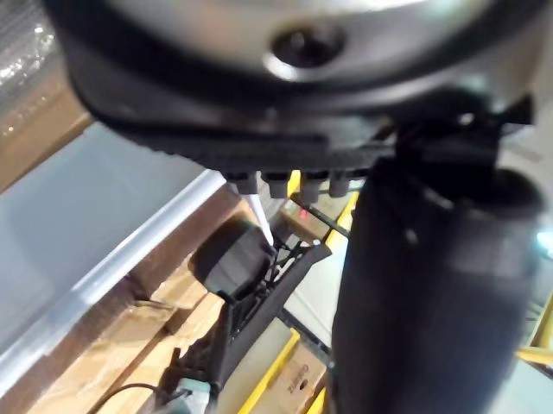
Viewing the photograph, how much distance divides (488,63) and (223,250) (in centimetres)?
39.3

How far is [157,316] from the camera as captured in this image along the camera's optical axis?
424 mm

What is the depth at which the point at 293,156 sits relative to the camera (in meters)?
0.06

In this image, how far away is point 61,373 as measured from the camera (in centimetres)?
32.5

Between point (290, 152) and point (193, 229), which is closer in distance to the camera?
point (290, 152)

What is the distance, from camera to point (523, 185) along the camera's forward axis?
4.9 centimetres

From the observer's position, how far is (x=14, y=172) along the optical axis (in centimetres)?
44.3

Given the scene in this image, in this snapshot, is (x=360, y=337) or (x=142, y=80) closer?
(x=142, y=80)

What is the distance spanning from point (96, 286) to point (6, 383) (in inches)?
5.63

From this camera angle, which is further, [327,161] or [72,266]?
[72,266]

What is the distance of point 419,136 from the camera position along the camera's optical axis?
0.175ft

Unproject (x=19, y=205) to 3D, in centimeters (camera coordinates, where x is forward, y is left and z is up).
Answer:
(40.9, 43.1, 2.5)

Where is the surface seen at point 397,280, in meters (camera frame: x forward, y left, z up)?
(0.057, -0.024, -0.013)

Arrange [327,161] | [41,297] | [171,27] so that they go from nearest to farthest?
[171,27] < [327,161] < [41,297]

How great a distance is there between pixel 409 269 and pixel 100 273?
1.232 ft

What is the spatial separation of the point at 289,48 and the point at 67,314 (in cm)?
40.1

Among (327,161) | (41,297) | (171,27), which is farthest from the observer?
(41,297)

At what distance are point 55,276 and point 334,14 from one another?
44.6 centimetres

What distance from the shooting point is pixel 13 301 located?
1.109ft

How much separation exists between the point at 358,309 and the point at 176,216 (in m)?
0.33

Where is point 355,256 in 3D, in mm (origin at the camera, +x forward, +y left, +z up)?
(66, -17, -9)

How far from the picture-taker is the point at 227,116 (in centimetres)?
5.0

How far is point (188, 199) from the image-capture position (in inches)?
13.64
